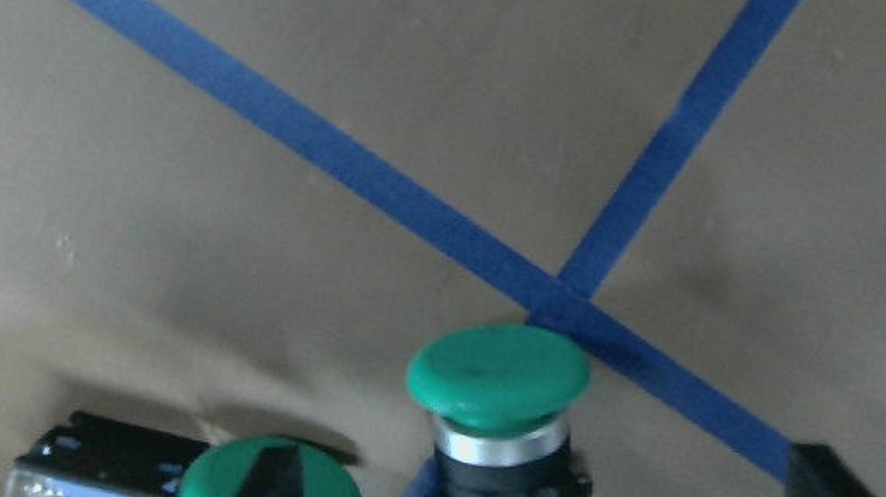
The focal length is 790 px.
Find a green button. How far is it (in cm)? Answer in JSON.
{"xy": [499, 377], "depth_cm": 16.2}
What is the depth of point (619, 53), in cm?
18.2
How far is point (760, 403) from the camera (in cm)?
19.2
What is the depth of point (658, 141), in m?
0.184
